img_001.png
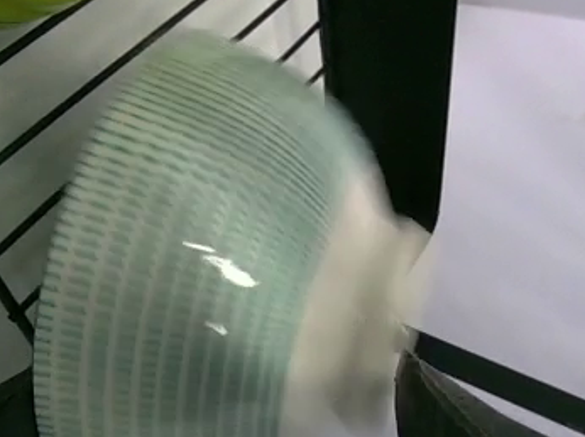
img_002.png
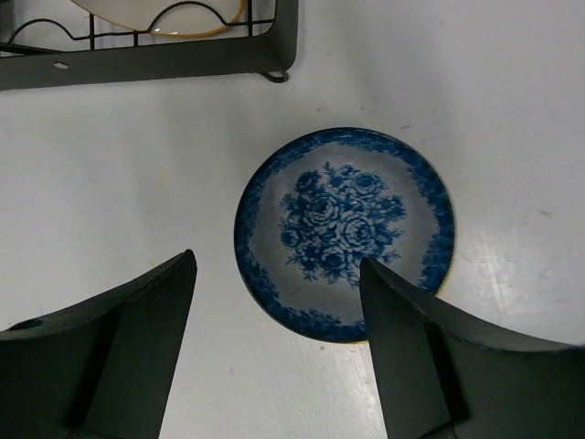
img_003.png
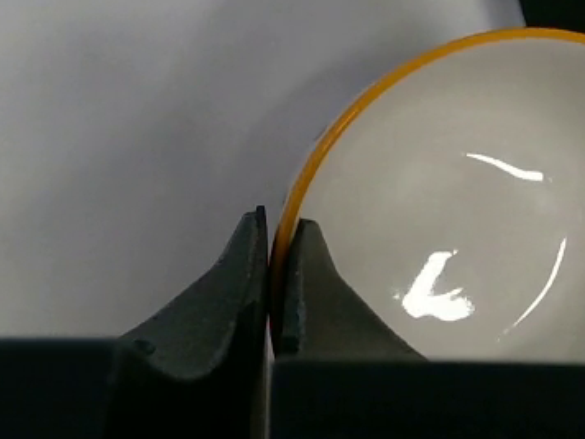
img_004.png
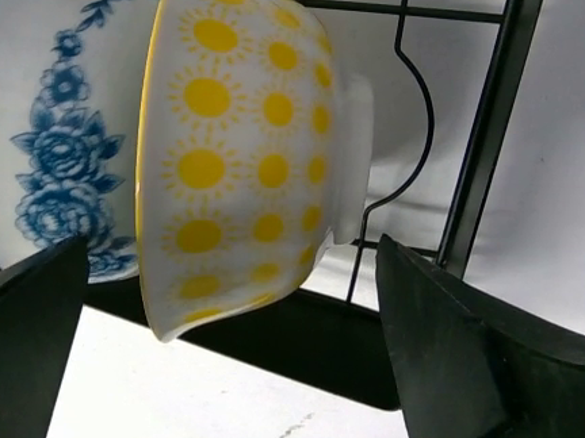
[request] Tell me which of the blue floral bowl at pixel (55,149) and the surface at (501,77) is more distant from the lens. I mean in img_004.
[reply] The surface at (501,77)
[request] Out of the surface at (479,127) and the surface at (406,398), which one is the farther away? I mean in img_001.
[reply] The surface at (479,127)
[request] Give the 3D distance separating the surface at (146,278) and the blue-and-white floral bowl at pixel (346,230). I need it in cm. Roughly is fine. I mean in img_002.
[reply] About 15 centimetres
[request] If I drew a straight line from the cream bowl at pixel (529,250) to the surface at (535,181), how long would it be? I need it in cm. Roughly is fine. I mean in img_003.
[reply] About 2 centimetres
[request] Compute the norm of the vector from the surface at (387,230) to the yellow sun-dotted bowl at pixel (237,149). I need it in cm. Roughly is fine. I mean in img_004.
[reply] About 11 centimetres
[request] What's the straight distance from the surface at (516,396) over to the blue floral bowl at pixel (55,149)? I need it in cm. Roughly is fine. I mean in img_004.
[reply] About 11 centimetres
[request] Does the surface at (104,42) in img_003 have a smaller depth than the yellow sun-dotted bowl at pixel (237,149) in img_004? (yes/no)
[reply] No
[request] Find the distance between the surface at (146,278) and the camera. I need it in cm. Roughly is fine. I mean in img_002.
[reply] About 11 centimetres
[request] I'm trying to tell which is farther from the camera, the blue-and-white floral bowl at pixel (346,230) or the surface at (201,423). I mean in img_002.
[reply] The surface at (201,423)
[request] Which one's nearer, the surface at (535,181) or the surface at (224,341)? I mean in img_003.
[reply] The surface at (224,341)
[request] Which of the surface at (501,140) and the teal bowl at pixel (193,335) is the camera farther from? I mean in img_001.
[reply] The surface at (501,140)
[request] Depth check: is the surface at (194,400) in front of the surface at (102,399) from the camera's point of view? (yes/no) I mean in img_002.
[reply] No
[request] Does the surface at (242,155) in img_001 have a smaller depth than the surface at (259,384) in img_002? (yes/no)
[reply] Yes
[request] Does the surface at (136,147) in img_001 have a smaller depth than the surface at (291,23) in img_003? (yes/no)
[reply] Yes
